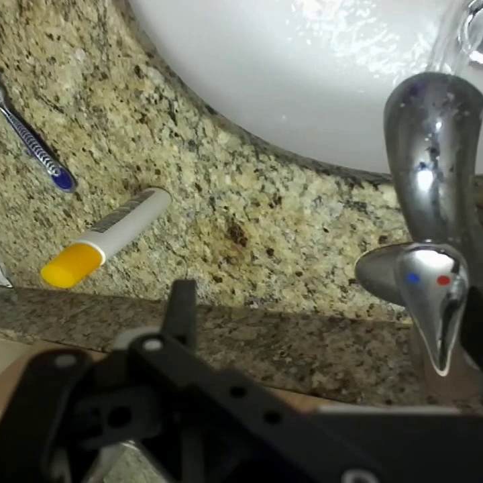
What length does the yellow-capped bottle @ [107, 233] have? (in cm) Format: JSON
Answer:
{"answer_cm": 11.7}
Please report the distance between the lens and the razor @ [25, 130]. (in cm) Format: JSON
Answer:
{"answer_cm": 45.2}
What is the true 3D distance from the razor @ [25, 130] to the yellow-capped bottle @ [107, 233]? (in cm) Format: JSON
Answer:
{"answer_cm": 17.0}
